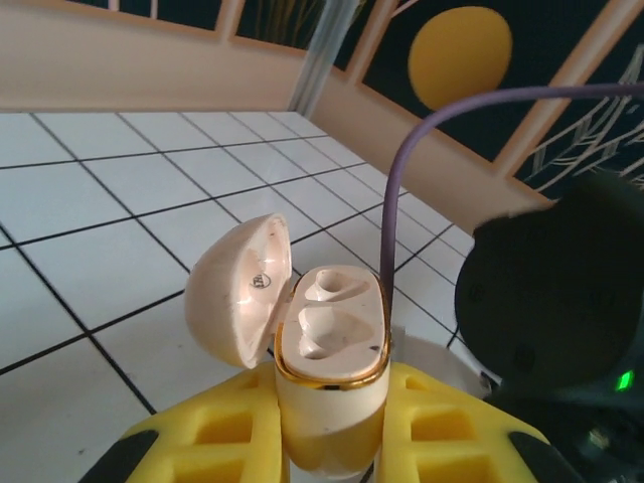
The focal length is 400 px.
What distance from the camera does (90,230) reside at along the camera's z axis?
34.5 cm

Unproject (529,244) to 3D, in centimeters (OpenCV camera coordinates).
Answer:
(6.7, 0.0, 12.6)

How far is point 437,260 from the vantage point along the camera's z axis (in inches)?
22.57

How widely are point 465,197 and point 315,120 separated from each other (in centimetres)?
36.9

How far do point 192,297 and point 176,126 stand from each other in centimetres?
55.3

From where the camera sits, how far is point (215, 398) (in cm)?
7.2

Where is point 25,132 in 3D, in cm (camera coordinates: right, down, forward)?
(-30.8, -11.7, 41.2)

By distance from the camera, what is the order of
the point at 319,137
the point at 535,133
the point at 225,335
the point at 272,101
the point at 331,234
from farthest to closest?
the point at 272,101, the point at 319,137, the point at 535,133, the point at 331,234, the point at 225,335

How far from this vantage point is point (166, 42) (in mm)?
565

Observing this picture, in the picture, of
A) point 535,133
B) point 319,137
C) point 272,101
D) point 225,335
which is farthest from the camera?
point 272,101

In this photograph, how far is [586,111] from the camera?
2.041 ft

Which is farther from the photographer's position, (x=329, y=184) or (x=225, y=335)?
(x=329, y=184)

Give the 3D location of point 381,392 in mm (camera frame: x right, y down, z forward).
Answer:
(11, 27, 71)

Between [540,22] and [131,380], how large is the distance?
2.440ft

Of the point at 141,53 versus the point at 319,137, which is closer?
the point at 141,53

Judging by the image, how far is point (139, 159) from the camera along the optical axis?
460 mm

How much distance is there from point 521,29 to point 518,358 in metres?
0.701

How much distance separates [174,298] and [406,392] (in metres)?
0.286

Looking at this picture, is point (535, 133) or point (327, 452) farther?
point (535, 133)

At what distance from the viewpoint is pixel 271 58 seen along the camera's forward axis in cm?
74.6

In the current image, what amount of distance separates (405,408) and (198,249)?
341 millimetres

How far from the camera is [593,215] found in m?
0.112

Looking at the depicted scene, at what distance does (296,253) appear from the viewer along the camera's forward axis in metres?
0.447
